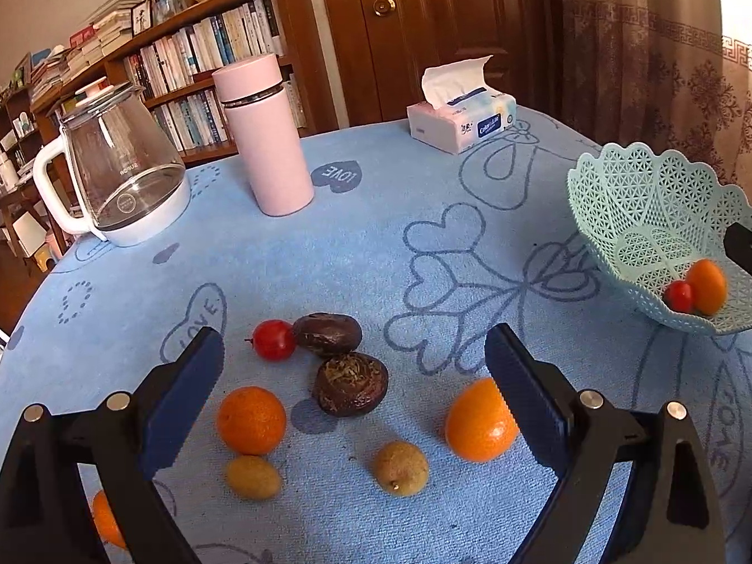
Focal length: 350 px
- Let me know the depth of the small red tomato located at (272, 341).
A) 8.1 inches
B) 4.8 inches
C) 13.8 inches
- A
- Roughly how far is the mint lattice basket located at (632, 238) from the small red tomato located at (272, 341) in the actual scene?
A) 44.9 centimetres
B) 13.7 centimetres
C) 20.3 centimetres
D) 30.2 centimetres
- D
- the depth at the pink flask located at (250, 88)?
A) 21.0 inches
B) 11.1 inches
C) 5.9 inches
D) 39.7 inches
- B
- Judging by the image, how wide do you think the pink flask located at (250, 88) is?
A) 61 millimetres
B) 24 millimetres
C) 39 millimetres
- A
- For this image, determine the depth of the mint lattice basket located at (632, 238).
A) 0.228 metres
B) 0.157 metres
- A
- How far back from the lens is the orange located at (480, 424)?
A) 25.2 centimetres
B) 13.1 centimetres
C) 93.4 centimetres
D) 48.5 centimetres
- B
